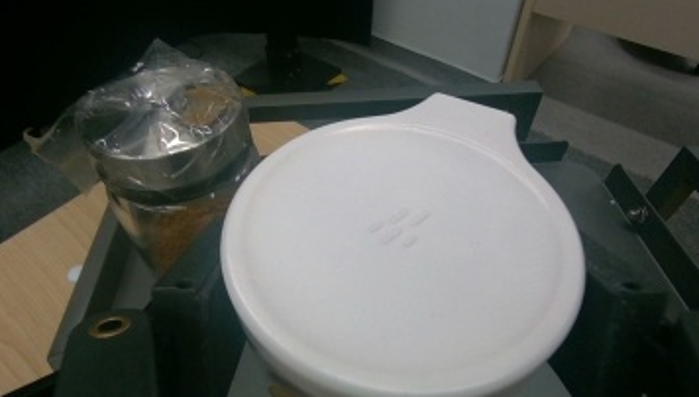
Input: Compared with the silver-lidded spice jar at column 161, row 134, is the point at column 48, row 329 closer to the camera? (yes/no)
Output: No.
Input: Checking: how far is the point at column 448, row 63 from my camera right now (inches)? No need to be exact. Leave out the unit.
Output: 65
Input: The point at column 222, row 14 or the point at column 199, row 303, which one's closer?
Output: point at column 199, row 303
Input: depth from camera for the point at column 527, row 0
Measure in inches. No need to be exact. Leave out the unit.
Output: 53
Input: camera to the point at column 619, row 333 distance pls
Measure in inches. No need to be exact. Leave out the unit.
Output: 3
